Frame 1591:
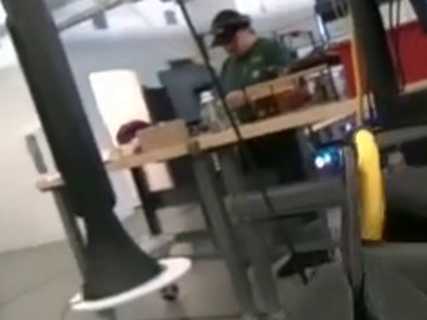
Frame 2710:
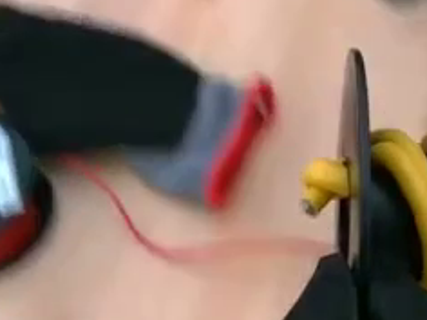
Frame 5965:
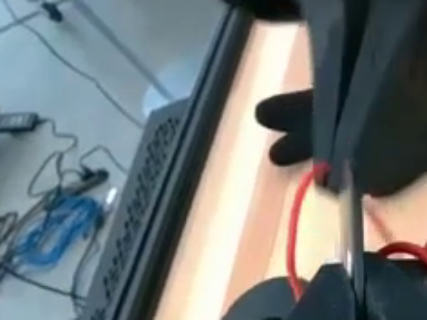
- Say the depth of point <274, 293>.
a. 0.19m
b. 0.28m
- b
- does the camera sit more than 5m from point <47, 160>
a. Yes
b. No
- b
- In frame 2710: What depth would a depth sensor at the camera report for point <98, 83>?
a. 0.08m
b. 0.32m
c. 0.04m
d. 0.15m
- b
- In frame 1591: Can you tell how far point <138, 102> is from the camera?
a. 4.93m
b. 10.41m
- a
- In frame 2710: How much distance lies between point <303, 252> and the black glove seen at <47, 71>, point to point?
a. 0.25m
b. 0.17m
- b
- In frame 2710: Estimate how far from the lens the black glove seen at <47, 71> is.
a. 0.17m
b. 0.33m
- b
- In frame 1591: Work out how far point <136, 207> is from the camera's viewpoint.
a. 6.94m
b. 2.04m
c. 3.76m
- c
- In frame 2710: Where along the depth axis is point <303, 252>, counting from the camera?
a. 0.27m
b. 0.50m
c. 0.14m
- a
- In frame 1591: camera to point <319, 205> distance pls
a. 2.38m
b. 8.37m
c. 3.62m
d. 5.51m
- a
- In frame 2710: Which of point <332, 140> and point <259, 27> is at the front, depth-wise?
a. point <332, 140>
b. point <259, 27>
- a
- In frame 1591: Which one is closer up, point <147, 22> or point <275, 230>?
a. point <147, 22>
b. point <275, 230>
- b
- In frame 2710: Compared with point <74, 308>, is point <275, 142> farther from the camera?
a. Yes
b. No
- a
